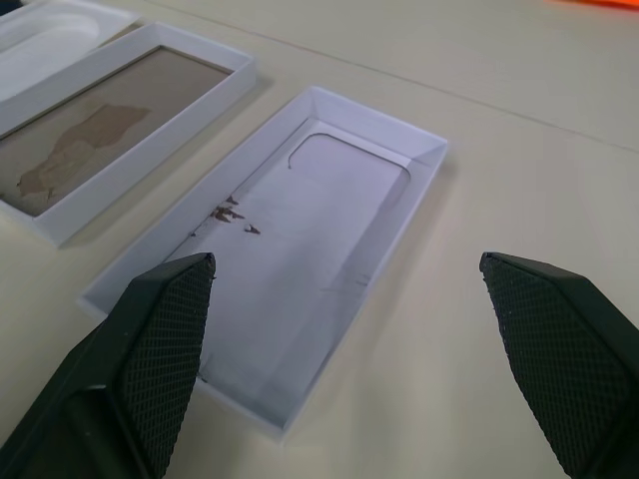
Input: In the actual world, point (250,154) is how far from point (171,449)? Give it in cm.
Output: 17.6 cm
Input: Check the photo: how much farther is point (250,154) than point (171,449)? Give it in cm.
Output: 15.3 cm
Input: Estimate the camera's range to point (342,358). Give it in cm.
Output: 15.9 cm
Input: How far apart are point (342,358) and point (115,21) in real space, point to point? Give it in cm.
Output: 31.2 cm
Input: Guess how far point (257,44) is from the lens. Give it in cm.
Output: 30.8 cm
